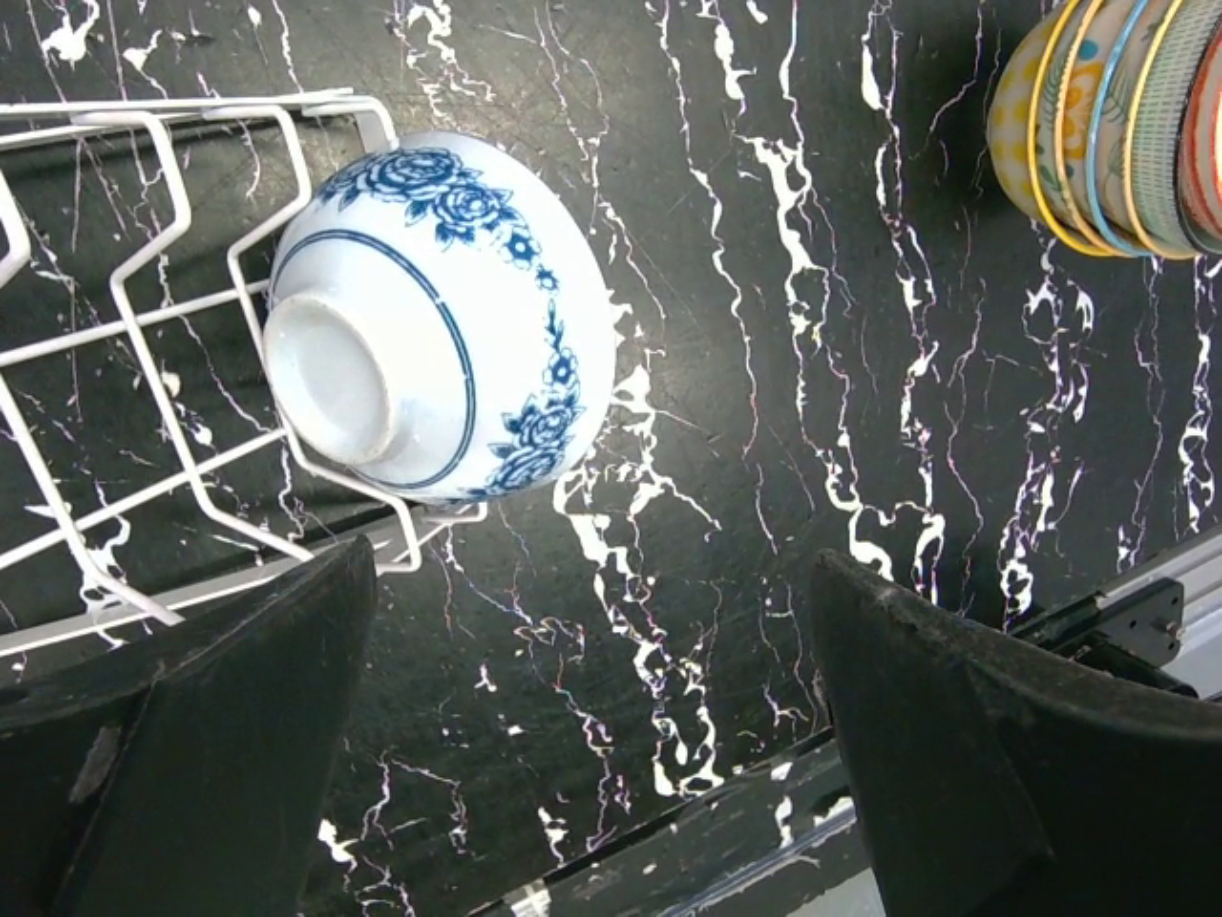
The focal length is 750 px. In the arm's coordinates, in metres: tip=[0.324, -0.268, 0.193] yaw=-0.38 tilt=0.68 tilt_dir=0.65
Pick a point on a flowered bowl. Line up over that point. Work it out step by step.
Flowered bowl: pixel (440, 335)
Going straight down, the gripper lands at: (499, 464)
Gap right in the picture ≈ -0.016 m
Gap up in the picture ≈ 0.037 m
Picture right, in the arm's axes = (cos(yaw), sin(yaw)) = (cos(-0.38), sin(-0.38)) = (0.929, -0.371)
Picture up, in the arm's axes = (-sin(yaw), cos(yaw)) = (0.371, 0.929)
Move = gap right × picture right + gap up × picture up = -0.016 × (0.929, -0.371) + 0.037 × (0.371, 0.929) = (-0.001, 0.040) m
Goal = tip + move = (0.324, -0.268) + (-0.001, 0.040) = (0.323, -0.228) m
Length of the move = √((-0.001)² + 0.040²) = 0.040 m
Lined up to begin with (within 0.02 m)? 0.040 ≥ 0.02, so no
